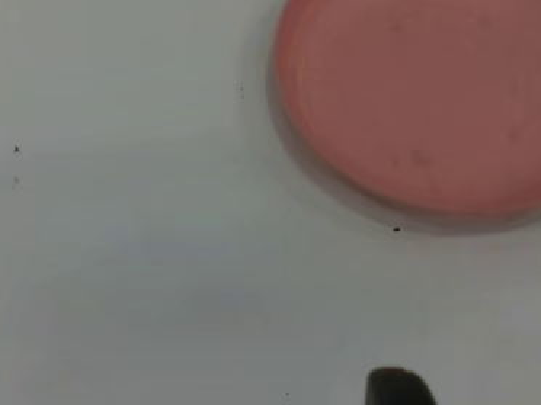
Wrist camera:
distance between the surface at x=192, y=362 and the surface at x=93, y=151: 5.3 inches.
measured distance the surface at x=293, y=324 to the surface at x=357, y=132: 4.8 inches.
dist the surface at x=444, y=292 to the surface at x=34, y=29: 11.2 inches.
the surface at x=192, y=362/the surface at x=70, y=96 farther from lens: The surface at x=70, y=96.
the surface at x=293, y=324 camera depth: 17.6 inches.
